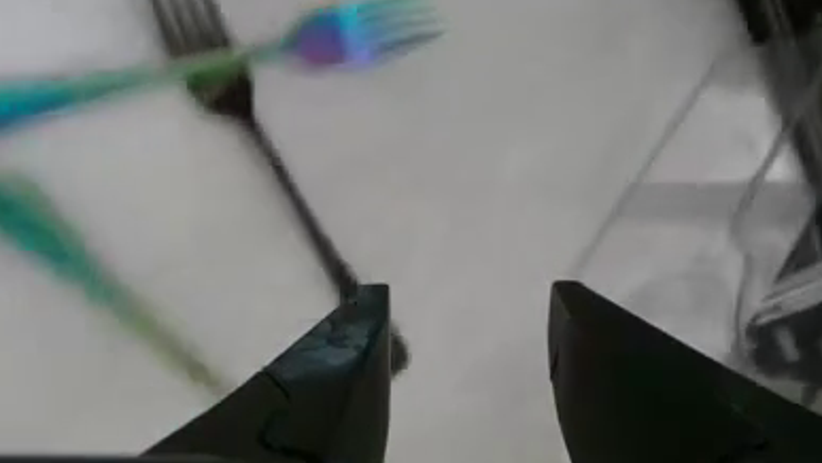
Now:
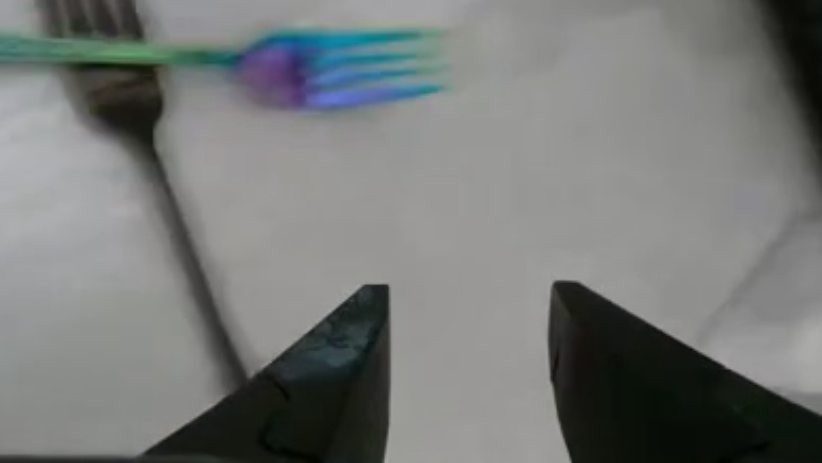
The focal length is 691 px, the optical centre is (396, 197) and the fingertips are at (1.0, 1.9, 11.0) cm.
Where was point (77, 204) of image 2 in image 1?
[213, 171]
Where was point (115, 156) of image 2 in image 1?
[229, 132]
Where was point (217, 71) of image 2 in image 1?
[278, 53]
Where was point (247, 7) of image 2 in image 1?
out of view
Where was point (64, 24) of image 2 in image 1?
[181, 47]
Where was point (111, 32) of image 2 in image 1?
[210, 46]
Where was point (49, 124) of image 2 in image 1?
[184, 119]
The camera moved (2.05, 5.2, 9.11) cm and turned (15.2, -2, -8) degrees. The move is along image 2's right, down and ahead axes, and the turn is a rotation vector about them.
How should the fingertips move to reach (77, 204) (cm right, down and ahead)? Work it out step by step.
In image 1: (213, 171)
Lens distortion: small
Corrected for the turn = (213, 171) rotated by (-15.2, 2, 8) degrees = (228, 332)
Parallax in x = 228 - 77 = 151 px
Pixels from centre = 228 - 396 = -168 px
Depth = (focal length * move right - pixels from centre * move ahead) / parallax = (691 * 2.05 - (-168) * 9.11) / 151 = (1416.55 - (-1530.48)) / 151 = 2947.03 / 151 = 19.5 cm
Right of the camera = (x - centre x) * depth / focal length = (77 - 396) * 19.5 / 691 = -9.0 cm
Down from the camera = (y - centre y) * depth / focal length = (204 - 197) * 19.5 / 691 = 0.2 cm
Offset = (right, down, depth) - fingertips = (-9.0, 0.2, 19.5) - (1.0, 1.9, 11.0) = (-10.0, -1.7, 8.5) cm
Between the fingers? no
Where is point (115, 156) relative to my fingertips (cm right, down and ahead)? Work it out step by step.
In image 1: (229, 132)
Lens distortion: small
Corrected for the turn = (229, 132) rotated by (-15.2, 2, 8) degrees = (251, 295)
Parallax in y = 295 - 156 = 139 px
Pixels from centre = 295 - 197 = 98 px
Depth = (focal length * move down - pixels from centre * move ahead) / parallax = (691 * 5.2 - 98 * 9.11) / 139 = (3593.2 - 892.78) / 139 = 2700.42 / 139 = 19.4 cm
Right of the camera = (x - centre x) * depth / focal length = (115 - 396) * 19.4 / 691 = -7.9 cm
Down from the camera = (y - centre y) * depth / focal length = (156 - 197) * 19.4 / 691 = -1.2 cm
Offset = (right, down, depth) - fingertips = (-7.9, -1.2, 19.4) - (1.0, 1.9, 11.0) = (-8.9, -3.1, 8.4) cm
Between the fingers? no
